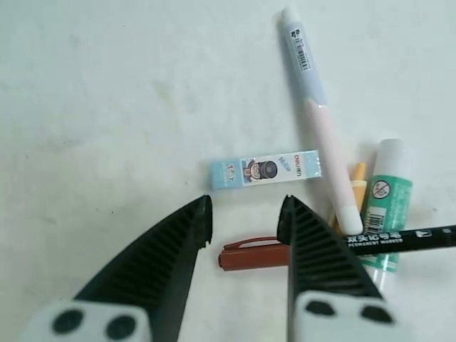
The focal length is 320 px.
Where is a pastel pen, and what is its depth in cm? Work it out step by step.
Pixel: (335, 171)
Edges: (311, 123), (330, 118)
Apparent size = sqrt((330 - 311)^2 + (123 - 118)^2) = 20 px
True size ≈ 1.1 cm
Depth = focal length * true size / apparent size = 320 * 1.1 / 20 = 17.6 cm
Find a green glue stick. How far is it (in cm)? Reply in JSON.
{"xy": [390, 185], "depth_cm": 17.1}
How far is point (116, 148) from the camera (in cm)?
20.1
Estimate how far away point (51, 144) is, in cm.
20.3
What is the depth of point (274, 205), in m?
0.190
